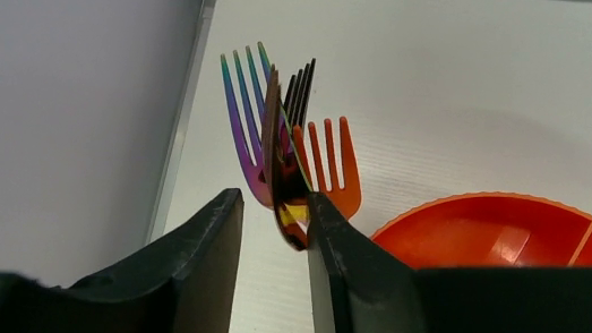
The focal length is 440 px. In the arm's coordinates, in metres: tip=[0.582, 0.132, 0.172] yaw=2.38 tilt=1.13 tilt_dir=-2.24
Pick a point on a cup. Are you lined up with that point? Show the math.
Cup: at (465, 233)
Spot straight below the gripper: (324, 227)
Gap right in the picture ≈ 0.075 m
Gap up in the picture ≈ -0.007 m
Picture right, in the arm's axes = (cos(yaw), sin(yaw)) = (cos(2.38), sin(2.38)) = (-0.724, 0.690)
Picture up, in the arm's axes = (-sin(yaw), cos(yaw)) = (-0.690, -0.724)
Move = gap right × picture right + gap up × picture up = 0.075 × (-0.724, 0.690) + (-0.007) × (-0.690, -0.724) = (-0.049, 0.057) m
Target = tip + move = (0.582, 0.132) + (-0.049, 0.057) = (0.533, 0.189) m
Distance to move = √((-0.049)² + 0.057²) = 0.075 m
Lined up (within 0.02 m)? 0.075 ≥ 0.02, so no
